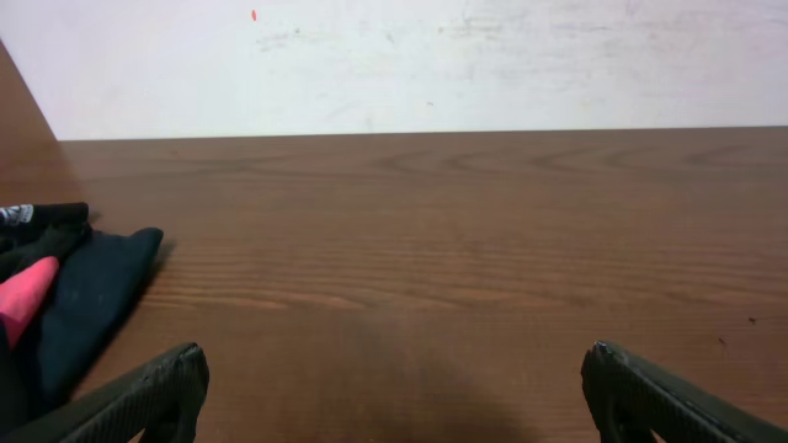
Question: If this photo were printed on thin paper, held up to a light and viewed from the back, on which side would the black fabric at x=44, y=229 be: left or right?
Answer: right

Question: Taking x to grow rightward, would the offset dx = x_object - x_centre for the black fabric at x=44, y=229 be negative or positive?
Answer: negative

